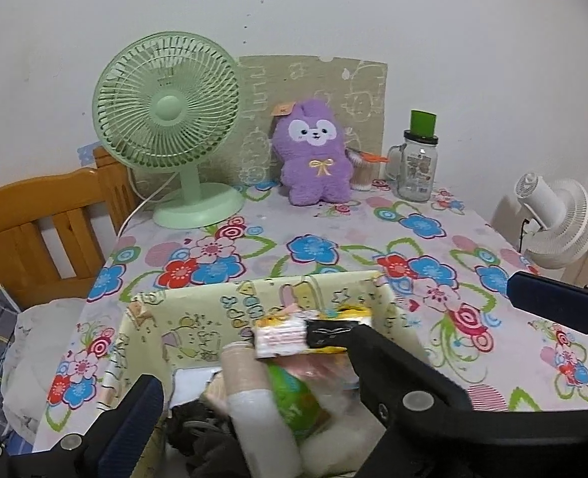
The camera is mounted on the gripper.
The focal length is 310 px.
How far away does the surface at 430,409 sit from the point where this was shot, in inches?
The surface at 430,409 sits about 2.1 inches away.

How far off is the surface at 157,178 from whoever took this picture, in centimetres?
Around 62.8 centimetres.

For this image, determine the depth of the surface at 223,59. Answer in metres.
0.372 metres from the camera.

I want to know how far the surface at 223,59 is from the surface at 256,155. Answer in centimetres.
Estimated: 28.9 centimetres.

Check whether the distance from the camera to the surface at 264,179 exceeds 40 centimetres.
Yes

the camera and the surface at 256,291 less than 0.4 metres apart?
Yes

